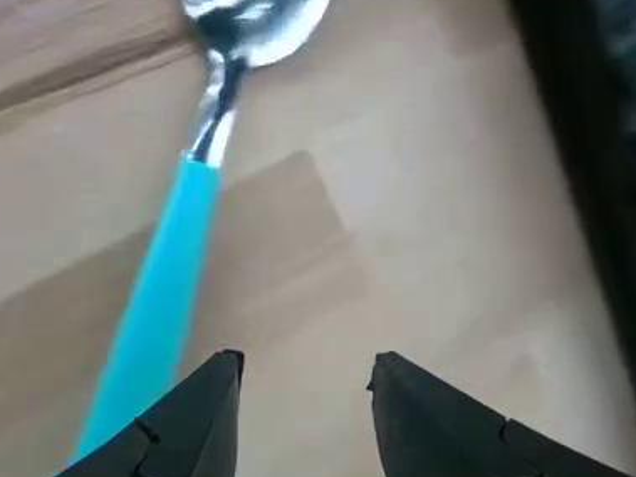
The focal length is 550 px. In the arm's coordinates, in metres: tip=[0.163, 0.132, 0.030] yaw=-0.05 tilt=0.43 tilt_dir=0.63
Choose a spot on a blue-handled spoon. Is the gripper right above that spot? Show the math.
Blue-handled spoon: pixel (172, 241)
Spot straight below the gripper: (250, 342)
Offset right in the picture ≈ -0.021 m
Offset up in the picture ≈ 0.028 m
Picture right, in the arm's axes = (cos(yaw), sin(yaw)) = (cos(-0.05), sin(-0.05)) = (0.999, -0.050)
Picture up, in the arm's axes = (-sin(yaw), cos(yaw)) = (0.050, 0.999)
Move = offset right · picture right + offset up · picture up = -0.021 · (0.999, -0.050) + 0.028 · (0.050, 0.999) = (-0.020, 0.029) m
Target = tip + move = (0.163, 0.132) + (-0.020, 0.029) = (0.143, 0.161) m
Distance to move = √((-0.020)² + 0.029²) = 0.035 m
Lined up (within 0.02 m)? 0.035 ≥ 0.02, so no
